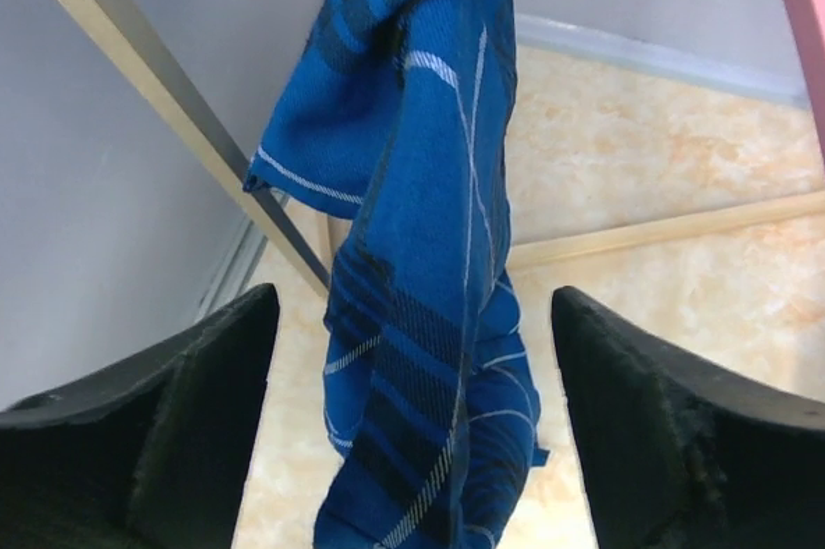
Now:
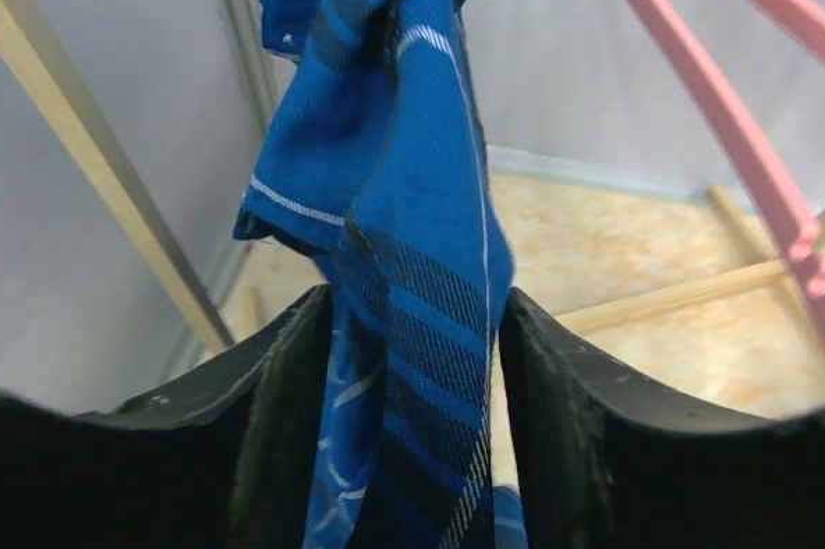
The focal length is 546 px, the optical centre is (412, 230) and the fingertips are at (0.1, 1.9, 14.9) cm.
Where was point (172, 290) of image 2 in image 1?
[230, 187]
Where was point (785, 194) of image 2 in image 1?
out of view
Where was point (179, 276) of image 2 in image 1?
[234, 176]
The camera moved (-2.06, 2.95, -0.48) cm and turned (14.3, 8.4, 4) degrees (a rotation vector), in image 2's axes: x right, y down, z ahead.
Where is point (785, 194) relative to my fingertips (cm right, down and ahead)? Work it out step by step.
Same point in image 1: out of view, so can't triangulate
Depth by eye ~ 19.9 cm
Right of the camera ~ 13.8 cm
Down from the camera ~ -1.3 cm
From the fingertips = (right, down, depth) - fingertips = (13.8, -1.3, 19.9) - (0.1, 1.9, 14.9) = (13.7, -3.2, 5.0) cm
Between the fingers? no
